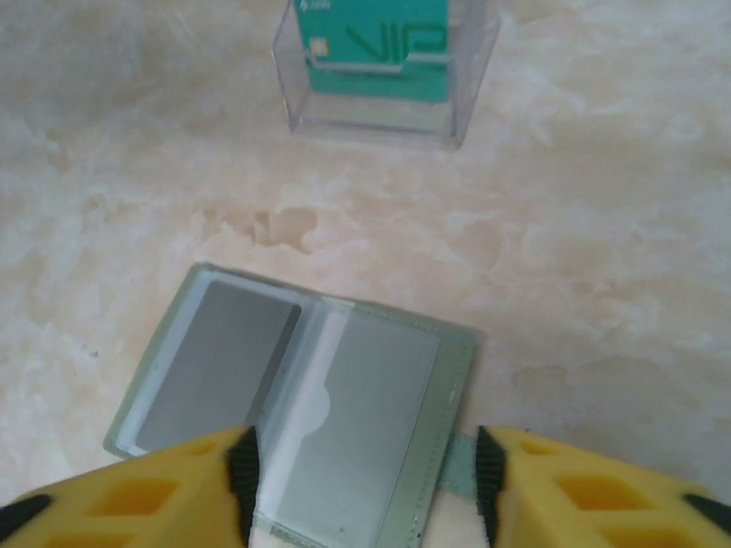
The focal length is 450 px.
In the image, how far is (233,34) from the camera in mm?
333

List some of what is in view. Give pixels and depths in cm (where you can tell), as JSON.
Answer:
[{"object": "teal card", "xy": [378, 40], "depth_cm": 23.8}, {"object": "card holder", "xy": [308, 388], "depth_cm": 20.1}, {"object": "clear box", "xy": [370, 120]}, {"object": "table", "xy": [594, 264], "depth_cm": 19.7}]

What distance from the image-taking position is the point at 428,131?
24.7 centimetres

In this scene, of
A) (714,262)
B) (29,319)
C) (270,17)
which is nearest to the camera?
(714,262)

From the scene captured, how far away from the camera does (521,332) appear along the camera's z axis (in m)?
0.194

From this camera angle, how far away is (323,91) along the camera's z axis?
275 mm

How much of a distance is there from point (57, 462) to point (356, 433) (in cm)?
16.0

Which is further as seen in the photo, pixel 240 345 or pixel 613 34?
pixel 613 34

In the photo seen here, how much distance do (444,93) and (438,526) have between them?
0.210m

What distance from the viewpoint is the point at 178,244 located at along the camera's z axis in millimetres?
265

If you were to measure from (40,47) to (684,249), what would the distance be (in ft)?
1.697

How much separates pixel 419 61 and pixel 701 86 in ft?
0.455

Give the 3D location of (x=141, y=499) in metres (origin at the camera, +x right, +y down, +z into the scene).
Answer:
(-0.036, 0.035, 0.071)

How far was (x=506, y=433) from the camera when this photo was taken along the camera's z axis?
0.085 metres

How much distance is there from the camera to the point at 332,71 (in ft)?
0.859

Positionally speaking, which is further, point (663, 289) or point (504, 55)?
point (504, 55)

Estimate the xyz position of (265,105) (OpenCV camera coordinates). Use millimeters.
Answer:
(-66, -113, 293)

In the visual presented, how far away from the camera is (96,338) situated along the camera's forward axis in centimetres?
25.3
